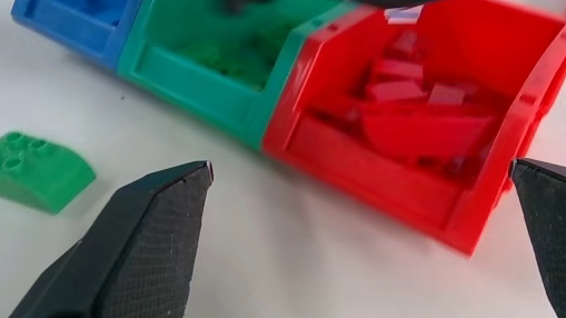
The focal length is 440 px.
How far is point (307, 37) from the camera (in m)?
0.235
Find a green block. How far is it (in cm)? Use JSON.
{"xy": [36, 172], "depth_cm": 22.8}
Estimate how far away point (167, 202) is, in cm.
7.7
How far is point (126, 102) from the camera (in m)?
0.313
